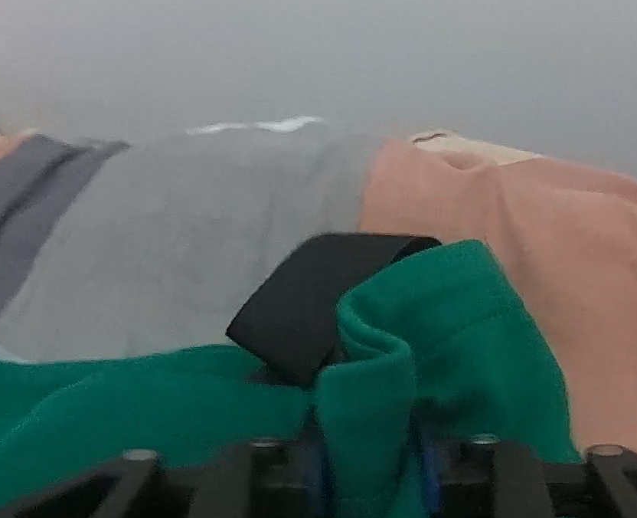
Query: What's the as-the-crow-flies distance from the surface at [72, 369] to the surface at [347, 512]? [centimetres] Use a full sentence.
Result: Measured in 3D, the distance from the surface at [72, 369] to the surface at [347, 512] is 11.6 centimetres.
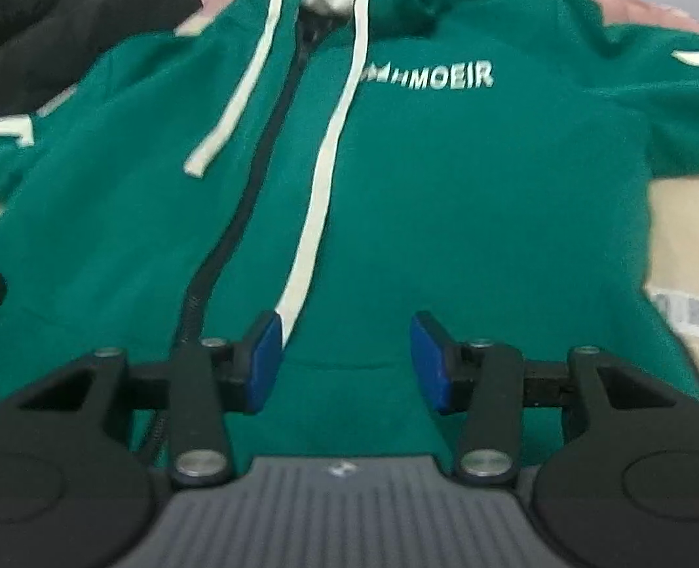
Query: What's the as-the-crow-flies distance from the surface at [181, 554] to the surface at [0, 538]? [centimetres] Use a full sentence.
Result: Measured in 3D, the distance from the surface at [181, 554] to the surface at [0, 538] is 2.2 centimetres.
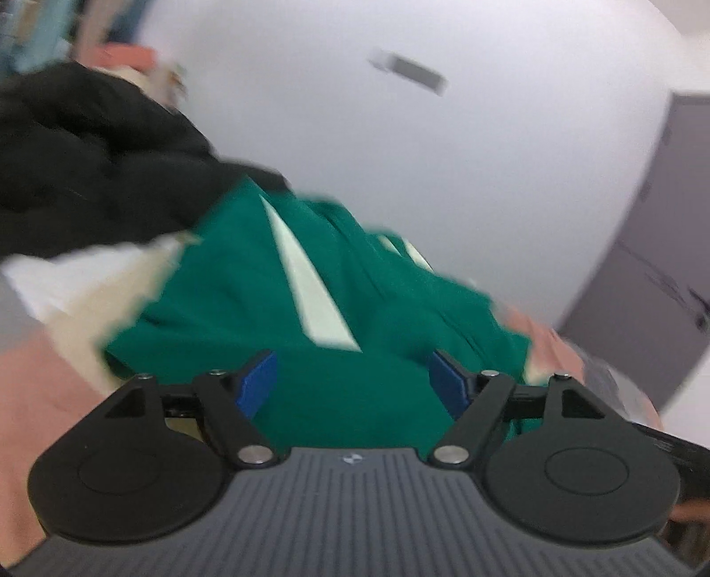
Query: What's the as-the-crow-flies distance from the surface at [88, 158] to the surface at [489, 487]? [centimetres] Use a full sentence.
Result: Measured in 3D, the distance from the surface at [88, 158] to the surface at [489, 487] is 50.3 centimetres.
